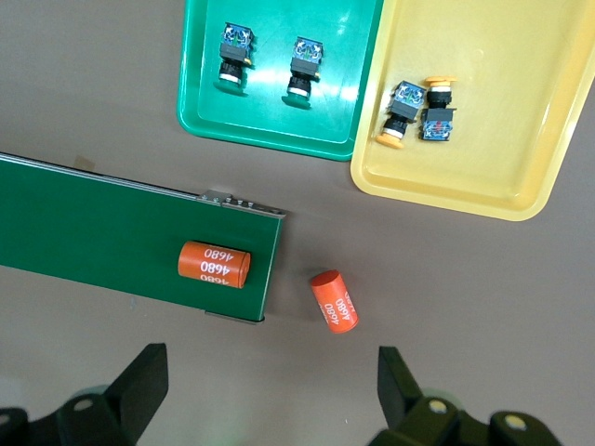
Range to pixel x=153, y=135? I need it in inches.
20.0 inches

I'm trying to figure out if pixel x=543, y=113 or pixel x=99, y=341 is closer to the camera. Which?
Pixel x=543, y=113

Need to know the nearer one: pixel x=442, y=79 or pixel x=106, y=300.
Pixel x=442, y=79

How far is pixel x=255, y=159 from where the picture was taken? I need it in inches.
20.0 inches

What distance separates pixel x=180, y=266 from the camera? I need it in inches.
17.8 inches

